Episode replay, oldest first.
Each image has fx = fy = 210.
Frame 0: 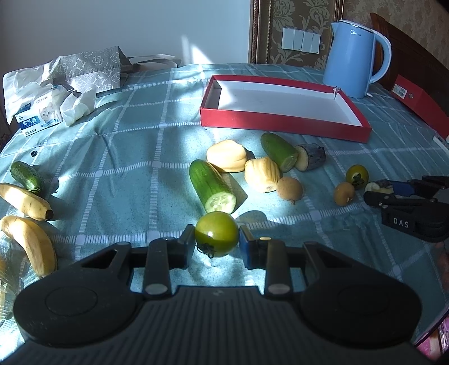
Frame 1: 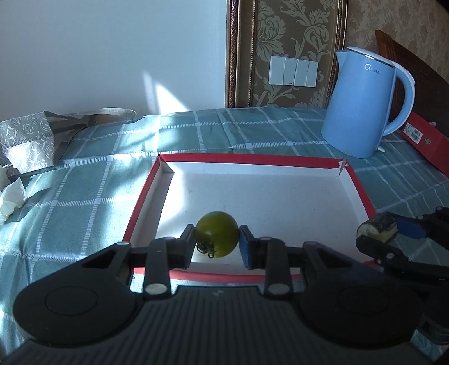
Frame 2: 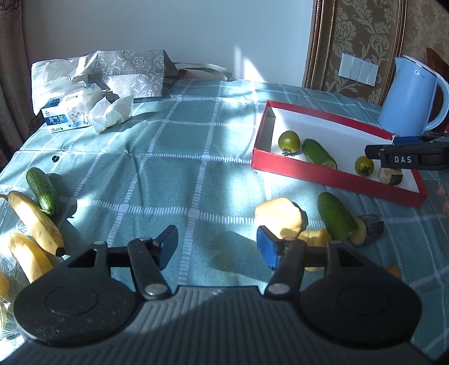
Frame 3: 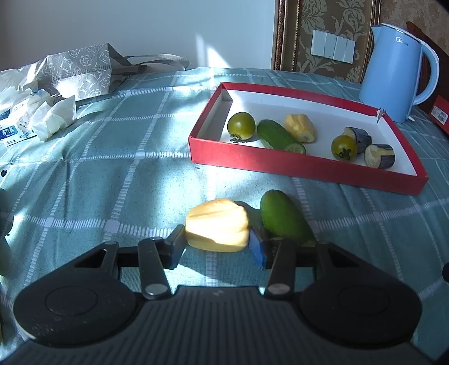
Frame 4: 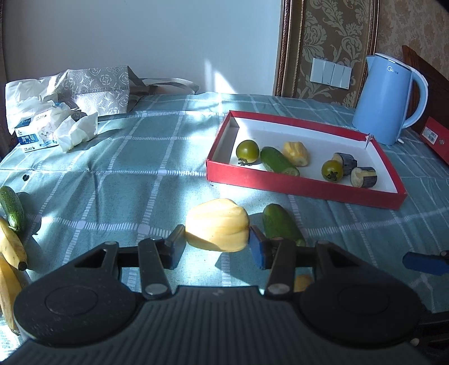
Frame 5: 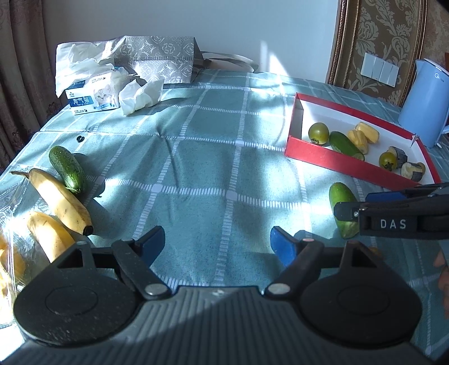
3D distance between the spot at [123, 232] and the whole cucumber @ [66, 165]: 13.1cm
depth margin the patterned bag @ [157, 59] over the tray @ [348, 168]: 18.5cm
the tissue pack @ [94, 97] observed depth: 36.7cm
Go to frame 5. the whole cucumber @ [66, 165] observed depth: 23.0cm
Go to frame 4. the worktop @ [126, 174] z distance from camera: 29.1cm
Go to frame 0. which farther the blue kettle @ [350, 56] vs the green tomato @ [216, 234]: The blue kettle
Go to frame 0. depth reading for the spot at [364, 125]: 32.3cm
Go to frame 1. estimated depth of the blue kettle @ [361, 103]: 33.6cm
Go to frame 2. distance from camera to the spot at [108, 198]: 24.7cm
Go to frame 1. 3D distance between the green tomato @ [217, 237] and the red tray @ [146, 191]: 16.9cm
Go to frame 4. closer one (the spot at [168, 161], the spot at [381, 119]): The spot at [168, 161]
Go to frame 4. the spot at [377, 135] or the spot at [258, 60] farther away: The spot at [258, 60]
